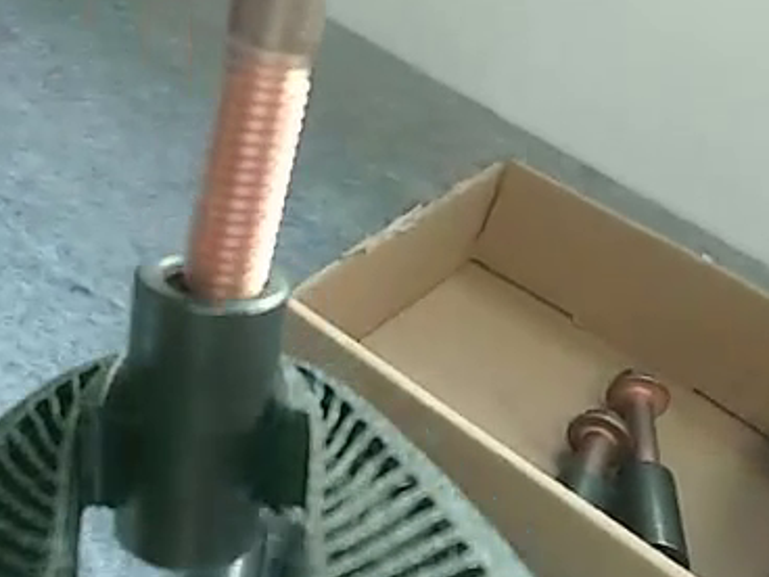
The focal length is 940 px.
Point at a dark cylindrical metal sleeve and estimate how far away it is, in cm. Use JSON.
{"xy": [191, 391], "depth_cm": 10.3}
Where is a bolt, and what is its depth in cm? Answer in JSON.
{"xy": [636, 396], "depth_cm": 33.0}
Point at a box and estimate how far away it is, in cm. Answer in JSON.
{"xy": [483, 318], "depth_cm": 37.4}
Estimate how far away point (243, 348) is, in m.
0.10
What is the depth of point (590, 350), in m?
0.37
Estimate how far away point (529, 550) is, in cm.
24.7
